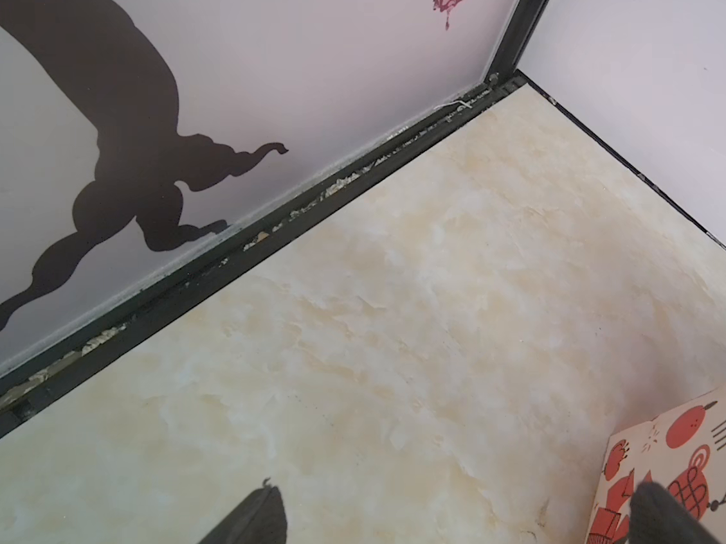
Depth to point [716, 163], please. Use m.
About 0.507 m.
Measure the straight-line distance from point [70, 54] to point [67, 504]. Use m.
I'd say 0.228 m.
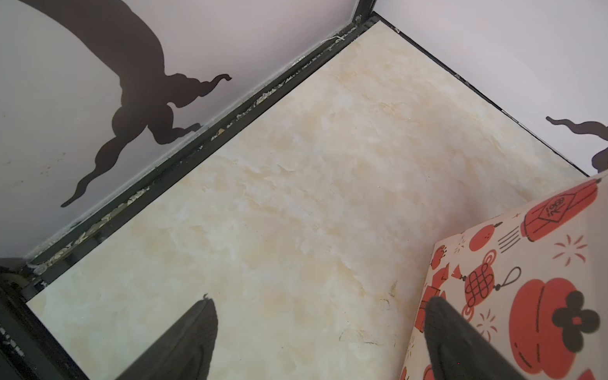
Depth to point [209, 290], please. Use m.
About 0.301 m.
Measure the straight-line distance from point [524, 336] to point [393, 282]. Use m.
I'd say 0.176 m.
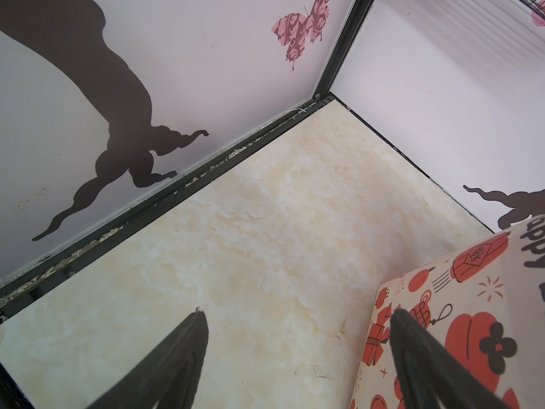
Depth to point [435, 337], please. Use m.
About 0.194 m.
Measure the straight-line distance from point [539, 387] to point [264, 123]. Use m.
I'd say 0.536 m.
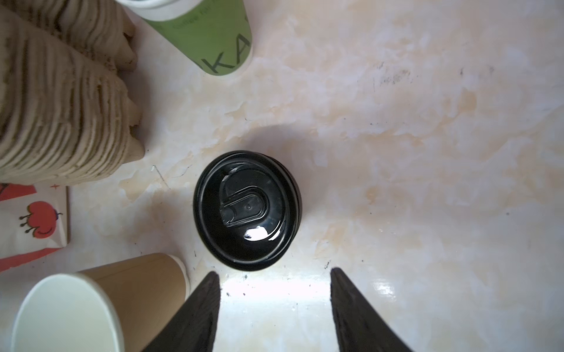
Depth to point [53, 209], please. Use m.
About 0.233 m.
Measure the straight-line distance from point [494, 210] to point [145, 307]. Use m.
I'd say 0.287 m.
